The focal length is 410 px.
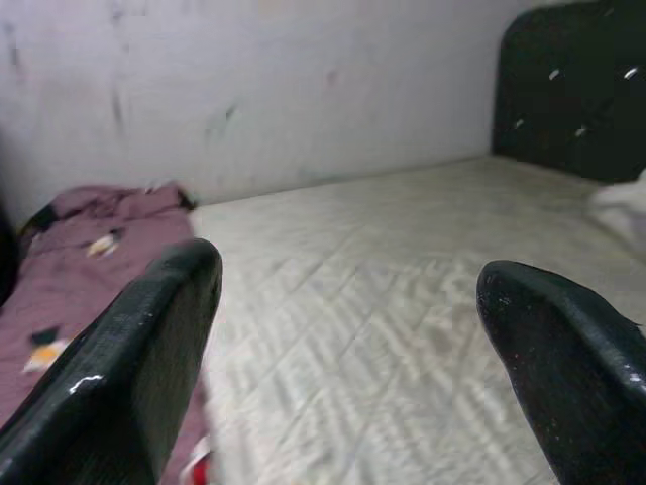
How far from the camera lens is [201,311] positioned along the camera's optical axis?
90 millimetres

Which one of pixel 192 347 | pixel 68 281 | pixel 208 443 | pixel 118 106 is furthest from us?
pixel 118 106

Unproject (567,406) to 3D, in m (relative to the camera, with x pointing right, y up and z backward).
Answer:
(0.041, -0.028, -0.070)

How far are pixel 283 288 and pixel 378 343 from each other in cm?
26.9

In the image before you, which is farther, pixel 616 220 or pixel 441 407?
pixel 616 220

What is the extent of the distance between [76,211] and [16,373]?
668mm

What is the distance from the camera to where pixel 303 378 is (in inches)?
25.26

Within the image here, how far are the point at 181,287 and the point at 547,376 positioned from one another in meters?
0.070

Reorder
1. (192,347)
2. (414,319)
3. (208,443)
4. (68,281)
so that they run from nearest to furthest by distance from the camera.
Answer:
(192,347) < (208,443) < (414,319) < (68,281)

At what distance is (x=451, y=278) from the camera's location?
2.859 ft

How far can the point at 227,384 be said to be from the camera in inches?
25.19

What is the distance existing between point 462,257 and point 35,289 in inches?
37.87

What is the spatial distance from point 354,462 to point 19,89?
1315 millimetres

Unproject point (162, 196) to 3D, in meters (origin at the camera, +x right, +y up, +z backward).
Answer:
(-0.511, 0.141, -1.277)

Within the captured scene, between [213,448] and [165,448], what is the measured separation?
0.514 meters

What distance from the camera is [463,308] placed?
77.2cm

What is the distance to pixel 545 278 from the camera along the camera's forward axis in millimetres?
81

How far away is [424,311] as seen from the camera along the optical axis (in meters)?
0.774

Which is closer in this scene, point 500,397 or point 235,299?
point 500,397

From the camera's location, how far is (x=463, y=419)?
0.548 metres

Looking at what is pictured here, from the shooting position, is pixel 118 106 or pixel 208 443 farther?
pixel 118 106

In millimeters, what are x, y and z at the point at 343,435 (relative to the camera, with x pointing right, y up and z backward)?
(23, -256, -541)

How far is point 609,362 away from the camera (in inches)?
2.37
